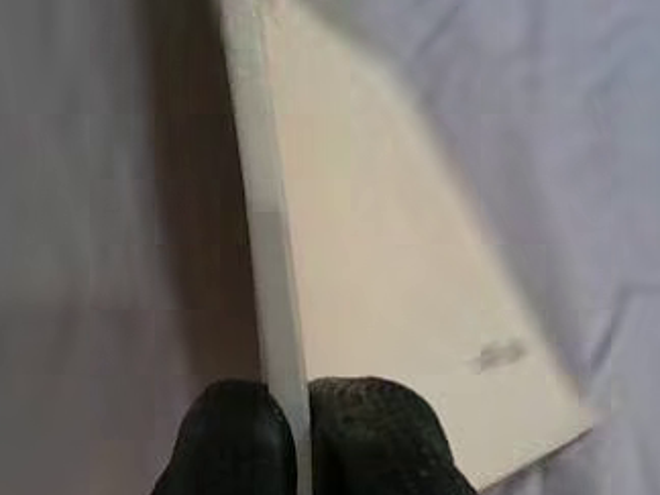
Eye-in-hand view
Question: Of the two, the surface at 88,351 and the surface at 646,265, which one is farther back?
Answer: Probably the surface at 646,265.

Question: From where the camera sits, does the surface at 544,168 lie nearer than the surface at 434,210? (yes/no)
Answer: No

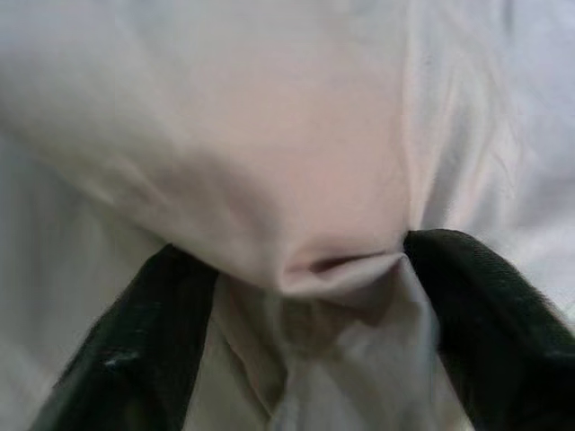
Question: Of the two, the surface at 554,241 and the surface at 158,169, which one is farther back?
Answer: Probably the surface at 554,241.

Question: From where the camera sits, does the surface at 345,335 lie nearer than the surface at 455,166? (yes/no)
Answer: Yes

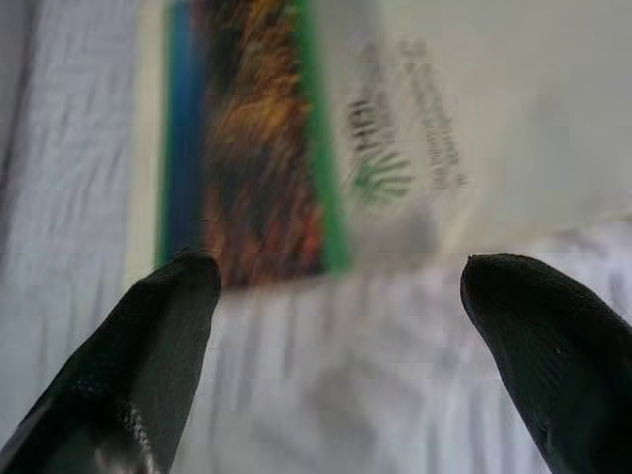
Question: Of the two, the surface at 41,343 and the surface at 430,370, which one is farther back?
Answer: Probably the surface at 41,343.

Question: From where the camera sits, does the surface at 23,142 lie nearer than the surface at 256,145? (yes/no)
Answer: No

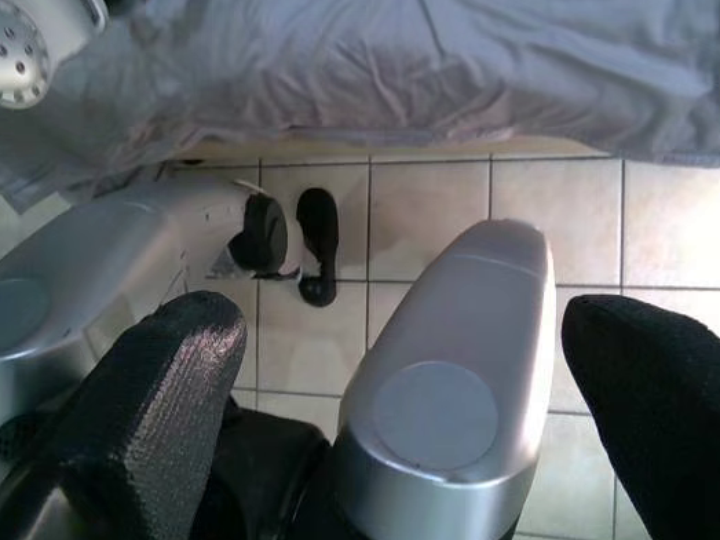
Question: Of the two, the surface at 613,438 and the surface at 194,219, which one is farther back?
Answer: Probably the surface at 194,219.

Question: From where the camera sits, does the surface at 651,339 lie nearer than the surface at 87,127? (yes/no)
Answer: Yes

